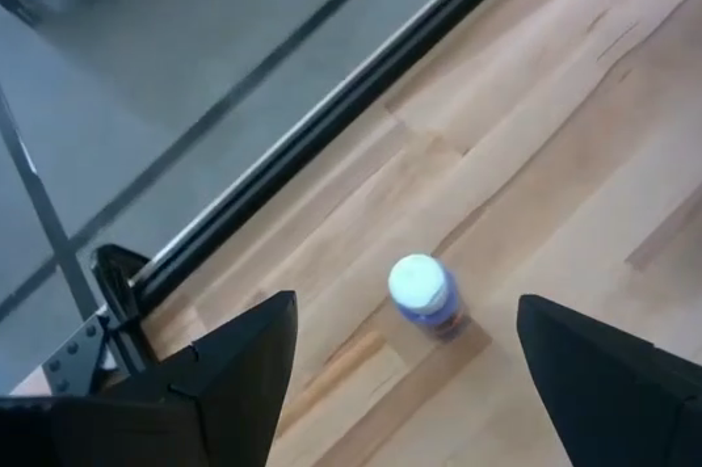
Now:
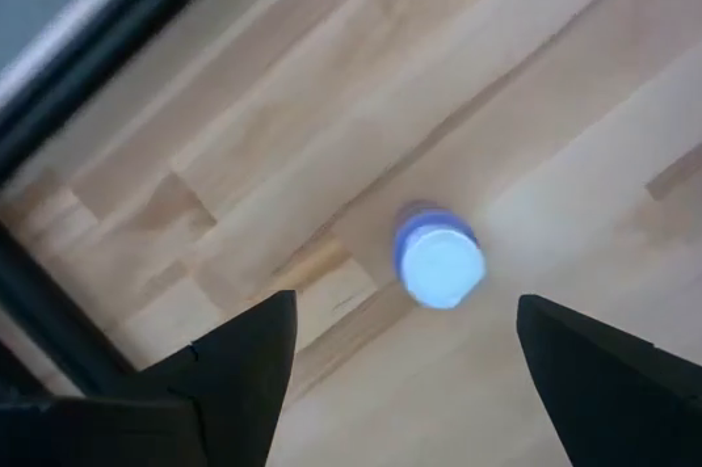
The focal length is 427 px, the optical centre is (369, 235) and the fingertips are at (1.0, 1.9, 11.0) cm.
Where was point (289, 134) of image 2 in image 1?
[340, 256]
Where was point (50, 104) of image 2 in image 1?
[189, 252]
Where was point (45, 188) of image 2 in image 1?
[178, 308]
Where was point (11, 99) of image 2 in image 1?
[167, 253]
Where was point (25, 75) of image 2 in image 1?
[178, 240]
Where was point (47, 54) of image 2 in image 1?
[193, 226]
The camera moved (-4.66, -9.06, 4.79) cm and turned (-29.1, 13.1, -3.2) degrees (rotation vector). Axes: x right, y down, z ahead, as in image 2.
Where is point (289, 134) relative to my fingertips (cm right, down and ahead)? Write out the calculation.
Match in image 1: (340, 256)
Lens distortion: small
Without the rotation = (340, 256) rotated by (29.1, -13.1, 3.2) degrees = (232, 13)
Parallax in y = 13 - 134 = -121 px
Pixels from centre = 13 - 235 = -222 px
Depth = (focal length · move down - pixels from centre · move ahead) / parallax = (427 · (-9.06) - (-222) · 4.79) / (-121) = (-3868.62 - (-1063.38)) / (-121) = -2805.24 / (-121) = 23.2 cm
Right of the camera = (x - centre x) · depth / focal length = (289 - 369) · 23.2 / 427 = -4.3 cm
Down from the camera = (y - centre y) · depth / focal length = (134 - 235) · 23.2 / 427 = -5.5 cm
Offset = (right, down, depth) - fingertips = (-4.3, -5.5, 23.2) - (1.0, 1.9, 11.0) = (-5.3, -7.4, 12.2) cm
Would the fingertips close on that exact spot? no
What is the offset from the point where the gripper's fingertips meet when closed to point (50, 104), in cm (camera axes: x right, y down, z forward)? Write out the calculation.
Match in image 1: (189, 252)
Lens distortion: small
Without the rotation = (189, 252) rotated by (29.1, -13.1, 3.2) degrees = (27, -15)
Parallax in y = -15 - 104 = -119 px
Pixels from centre = -15 - 235 = -250 px
Depth = (focal length · move down - pixels from centre · move ahead) / parallax = (427 · (-9.06) - (-250) · 4.79) / (-119) = (-3868.62 - (-1197.5)) / (-119) = -2671.12 / (-119) = 22.4 cm
Right of the camera ≈ -17.0 cm
Down from the camera ≈ -7.0 cm
Offset = (right, down, depth) - fingertips = (-17.0, -7.0, 22.4) - (1.0, 1.9, 11.0) = (-18.0, -8.9, 11.4) cm
Would the fingertips close on that exact spot? no
